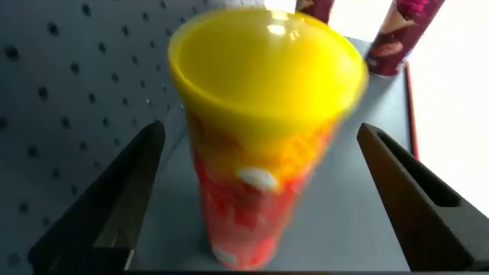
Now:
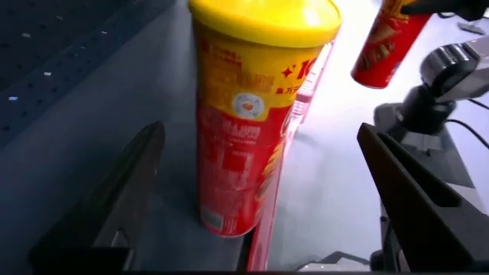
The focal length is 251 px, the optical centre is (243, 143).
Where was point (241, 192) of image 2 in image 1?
moved
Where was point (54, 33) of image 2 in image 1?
[167, 90]
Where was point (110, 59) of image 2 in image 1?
hidden
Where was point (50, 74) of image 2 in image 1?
hidden
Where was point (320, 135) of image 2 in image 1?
hidden
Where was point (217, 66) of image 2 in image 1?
moved
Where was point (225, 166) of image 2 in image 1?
moved
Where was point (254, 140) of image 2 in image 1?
moved
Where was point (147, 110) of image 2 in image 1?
hidden
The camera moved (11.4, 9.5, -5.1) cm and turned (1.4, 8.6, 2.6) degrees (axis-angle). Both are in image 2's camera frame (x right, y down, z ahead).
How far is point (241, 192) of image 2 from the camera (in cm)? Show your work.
In image 1: it moved, so can't triangulate
Depth by eye ≈ 19.0 cm
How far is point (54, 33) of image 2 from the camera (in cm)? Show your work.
In image 1: (167, 90)
Lens distortion: small
Corrected for the turn = (167, 90) rotated by (-1.4, -8.6, -2.6) degrees = (122, 98)
Parallax in x = 122 − 54 = 68 px
Pixels from centre = 122 − 243 = -121 px
Depth = (focal length × move right − pixels from centre × move ahead) / parallax = (251 × 11.4 − (-121) × (-5.1)) / 68 = (2861.4 − 617.1) / 68 = 2244.3 / 68 = 33.0 cm
